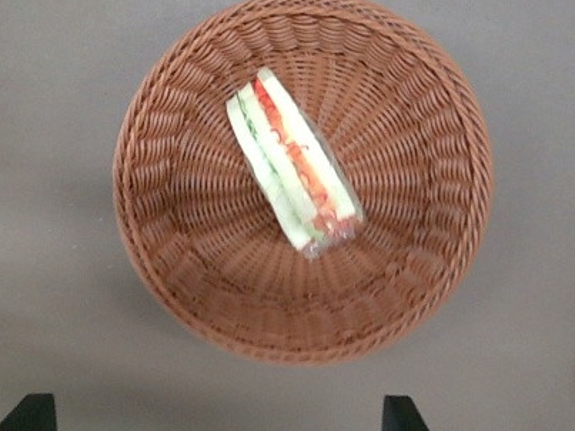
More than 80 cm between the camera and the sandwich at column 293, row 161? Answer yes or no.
No.
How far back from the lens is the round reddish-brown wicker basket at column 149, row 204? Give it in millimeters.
450
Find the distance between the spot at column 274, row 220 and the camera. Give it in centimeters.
47.7
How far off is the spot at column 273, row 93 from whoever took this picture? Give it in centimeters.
41.4
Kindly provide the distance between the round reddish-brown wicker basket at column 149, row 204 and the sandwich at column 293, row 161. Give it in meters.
0.138
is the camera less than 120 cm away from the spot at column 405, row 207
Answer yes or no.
Yes.
